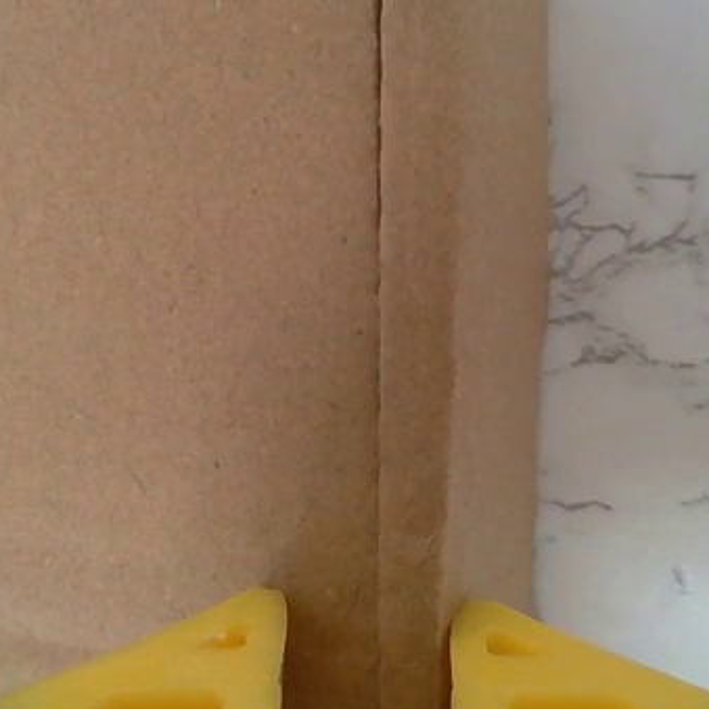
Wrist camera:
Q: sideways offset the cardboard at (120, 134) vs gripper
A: Approximately 3.1 cm left.
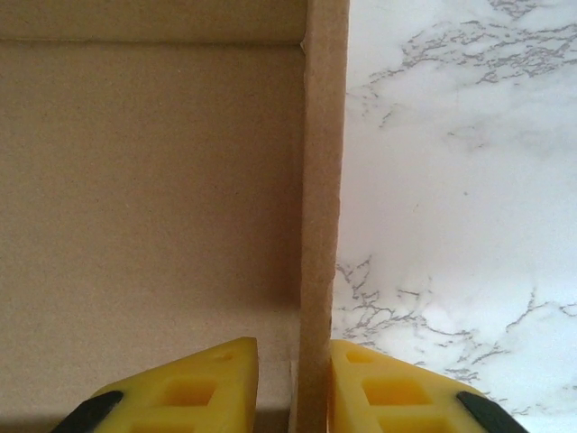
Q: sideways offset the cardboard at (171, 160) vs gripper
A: Approximately 4.1 cm left.
